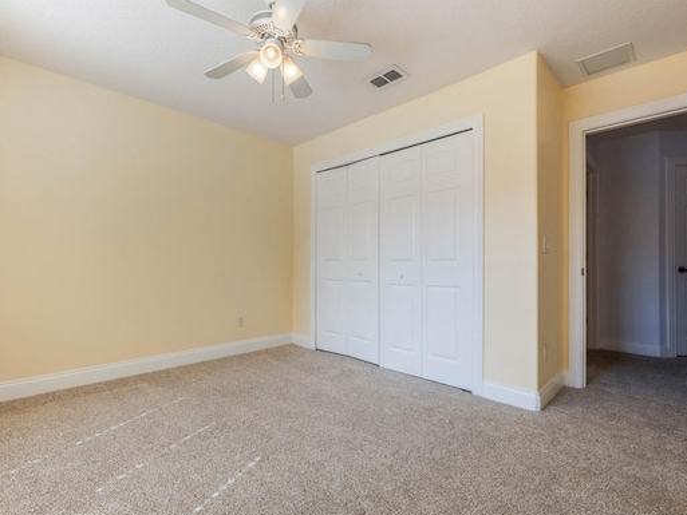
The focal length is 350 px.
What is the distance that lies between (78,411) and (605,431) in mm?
3424

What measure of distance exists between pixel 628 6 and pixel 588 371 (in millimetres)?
2926

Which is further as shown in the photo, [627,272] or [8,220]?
[627,272]

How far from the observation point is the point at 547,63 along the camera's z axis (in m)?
2.67

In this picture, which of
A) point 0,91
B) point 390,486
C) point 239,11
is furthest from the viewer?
point 0,91

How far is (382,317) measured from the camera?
3.52 metres

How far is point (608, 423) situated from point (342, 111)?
326 cm

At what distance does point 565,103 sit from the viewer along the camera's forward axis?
304 cm

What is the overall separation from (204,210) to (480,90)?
2.81 m

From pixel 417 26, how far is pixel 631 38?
4.69ft

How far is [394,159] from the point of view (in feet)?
11.2

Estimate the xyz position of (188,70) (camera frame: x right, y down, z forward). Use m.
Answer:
(-1.22, -1.46, 2.71)

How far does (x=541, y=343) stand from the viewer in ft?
8.48

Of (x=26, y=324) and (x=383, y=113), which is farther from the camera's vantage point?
(x=383, y=113)

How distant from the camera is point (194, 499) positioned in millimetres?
1478

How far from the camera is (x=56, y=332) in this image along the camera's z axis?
2735 millimetres

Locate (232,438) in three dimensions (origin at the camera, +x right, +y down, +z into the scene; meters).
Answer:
(-0.66, 1.06, 2.02)

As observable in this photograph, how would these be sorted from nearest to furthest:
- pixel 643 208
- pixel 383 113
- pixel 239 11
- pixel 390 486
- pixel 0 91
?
pixel 390 486 < pixel 239 11 < pixel 0 91 < pixel 383 113 < pixel 643 208

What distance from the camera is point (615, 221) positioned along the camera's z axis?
436cm

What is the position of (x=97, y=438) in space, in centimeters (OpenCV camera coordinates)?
(-145, 106, 199)

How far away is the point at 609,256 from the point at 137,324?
17.5 ft

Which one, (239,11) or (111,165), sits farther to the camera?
(111,165)

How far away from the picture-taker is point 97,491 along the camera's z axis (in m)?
1.51
